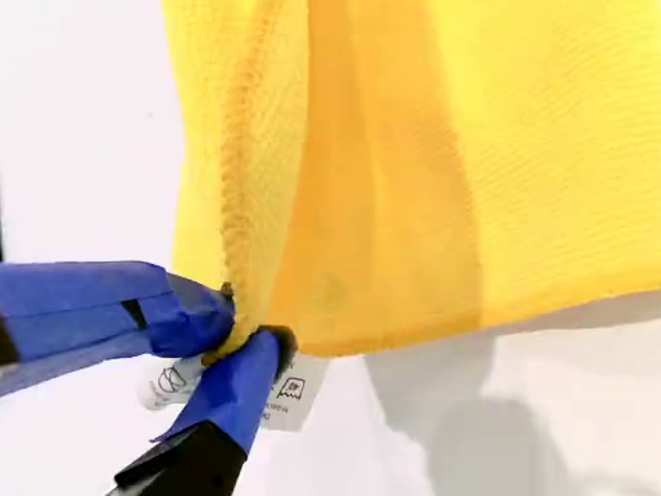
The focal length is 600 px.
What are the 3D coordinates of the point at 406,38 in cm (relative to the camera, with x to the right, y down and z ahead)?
(2.4, -6.6, 19.5)

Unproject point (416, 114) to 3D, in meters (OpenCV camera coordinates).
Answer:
(0.027, -0.042, 0.192)

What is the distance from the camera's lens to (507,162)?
0.568ft

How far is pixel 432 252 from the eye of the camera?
184 mm

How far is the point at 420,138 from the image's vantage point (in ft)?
0.62

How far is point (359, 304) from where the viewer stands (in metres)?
0.19

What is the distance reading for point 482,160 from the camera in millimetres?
178

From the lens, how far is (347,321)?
192 millimetres

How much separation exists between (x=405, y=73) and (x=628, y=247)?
3.41 inches

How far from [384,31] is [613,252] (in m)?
0.10

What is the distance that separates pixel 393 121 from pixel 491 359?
80 mm

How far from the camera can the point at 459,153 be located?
0.18 meters

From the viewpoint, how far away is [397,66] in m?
0.20

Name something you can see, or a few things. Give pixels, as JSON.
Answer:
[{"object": "small white tag", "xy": [287, 393]}]

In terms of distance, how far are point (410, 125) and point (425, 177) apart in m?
0.02
